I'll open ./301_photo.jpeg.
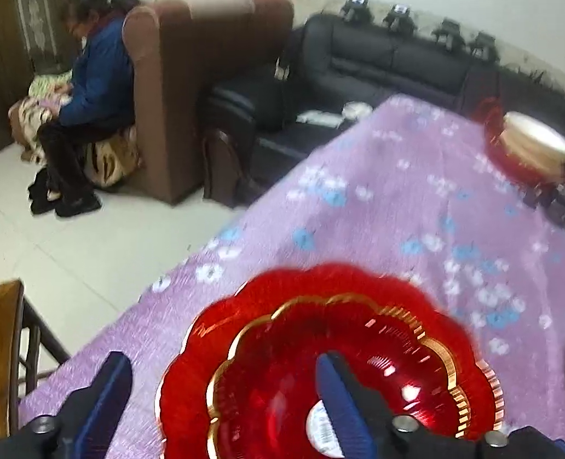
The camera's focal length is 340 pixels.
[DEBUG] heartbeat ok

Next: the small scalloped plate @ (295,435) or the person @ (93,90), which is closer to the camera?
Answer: The small scalloped plate.
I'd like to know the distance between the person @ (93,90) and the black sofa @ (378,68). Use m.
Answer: 1.20 meters.
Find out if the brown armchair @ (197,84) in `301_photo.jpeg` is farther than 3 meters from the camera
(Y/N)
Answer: N.
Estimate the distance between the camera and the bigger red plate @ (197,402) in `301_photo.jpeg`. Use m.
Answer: 0.15 meters.
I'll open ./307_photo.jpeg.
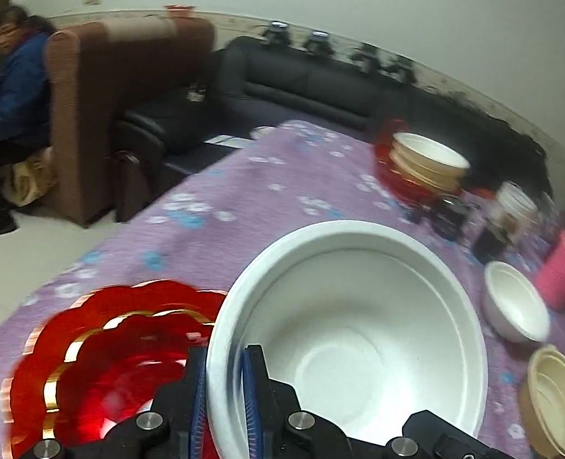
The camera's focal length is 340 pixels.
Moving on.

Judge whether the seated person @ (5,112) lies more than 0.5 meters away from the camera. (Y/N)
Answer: Y.
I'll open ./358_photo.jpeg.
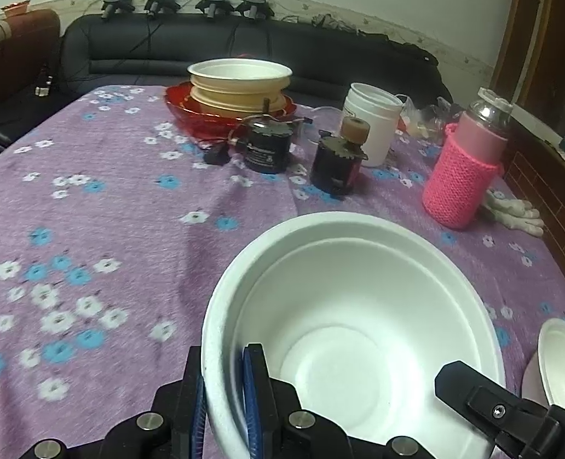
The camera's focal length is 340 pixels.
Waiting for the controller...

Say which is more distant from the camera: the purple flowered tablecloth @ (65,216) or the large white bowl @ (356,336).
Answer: The purple flowered tablecloth.
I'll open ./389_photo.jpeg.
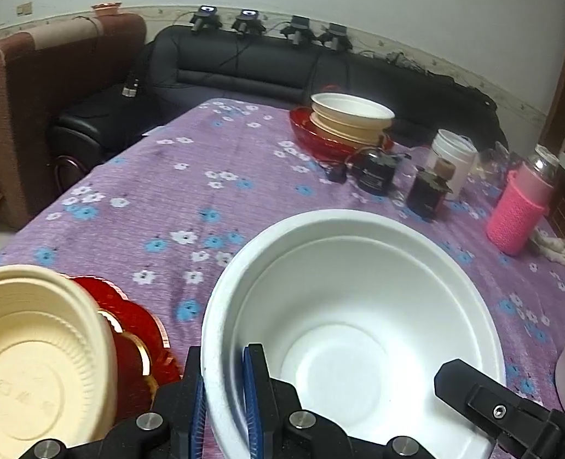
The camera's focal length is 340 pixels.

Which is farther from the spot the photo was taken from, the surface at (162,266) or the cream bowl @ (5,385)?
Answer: The surface at (162,266).
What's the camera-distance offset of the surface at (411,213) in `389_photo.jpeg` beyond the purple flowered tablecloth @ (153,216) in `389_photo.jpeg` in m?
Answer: 0.13 meters.
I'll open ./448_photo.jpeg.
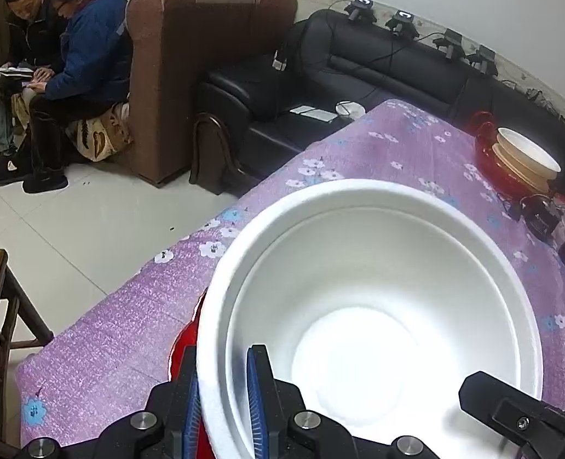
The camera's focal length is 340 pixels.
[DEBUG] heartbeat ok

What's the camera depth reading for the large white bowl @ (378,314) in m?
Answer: 0.16 meters.
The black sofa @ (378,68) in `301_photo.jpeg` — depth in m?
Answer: 1.36 meters.
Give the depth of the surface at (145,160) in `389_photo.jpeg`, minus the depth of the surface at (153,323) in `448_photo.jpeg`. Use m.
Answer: 0.23 meters.
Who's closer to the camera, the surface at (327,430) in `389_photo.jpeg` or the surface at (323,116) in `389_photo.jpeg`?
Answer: The surface at (327,430) in `389_photo.jpeg`.
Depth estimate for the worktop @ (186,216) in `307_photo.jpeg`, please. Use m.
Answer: 0.37 meters.
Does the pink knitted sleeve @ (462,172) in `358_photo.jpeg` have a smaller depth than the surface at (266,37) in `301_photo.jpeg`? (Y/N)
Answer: Y.
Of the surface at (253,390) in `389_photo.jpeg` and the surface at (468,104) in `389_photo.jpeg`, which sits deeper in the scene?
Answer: The surface at (468,104) in `389_photo.jpeg`.
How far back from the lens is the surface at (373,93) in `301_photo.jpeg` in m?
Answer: 1.38 meters.
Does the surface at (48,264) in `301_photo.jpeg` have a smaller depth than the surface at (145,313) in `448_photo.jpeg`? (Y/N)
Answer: N.
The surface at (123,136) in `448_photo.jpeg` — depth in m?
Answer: 1.33 meters.
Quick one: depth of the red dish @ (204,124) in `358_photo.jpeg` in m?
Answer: 0.43 meters.
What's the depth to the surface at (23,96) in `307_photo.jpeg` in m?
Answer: 0.96 meters.
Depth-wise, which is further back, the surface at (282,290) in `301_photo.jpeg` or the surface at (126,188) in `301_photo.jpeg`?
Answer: The surface at (126,188) in `301_photo.jpeg`.
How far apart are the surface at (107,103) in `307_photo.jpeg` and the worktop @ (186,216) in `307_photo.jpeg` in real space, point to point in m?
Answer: 1.08 meters.
